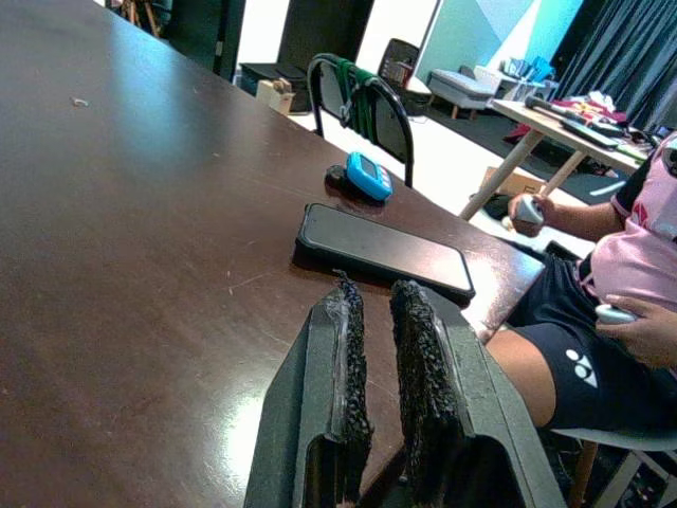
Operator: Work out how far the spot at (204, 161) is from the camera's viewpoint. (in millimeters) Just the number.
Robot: 443
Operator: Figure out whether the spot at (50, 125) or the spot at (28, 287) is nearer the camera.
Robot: spot at (28, 287)
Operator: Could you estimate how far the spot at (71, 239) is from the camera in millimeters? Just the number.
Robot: 287
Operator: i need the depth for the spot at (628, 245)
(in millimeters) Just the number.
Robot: 785
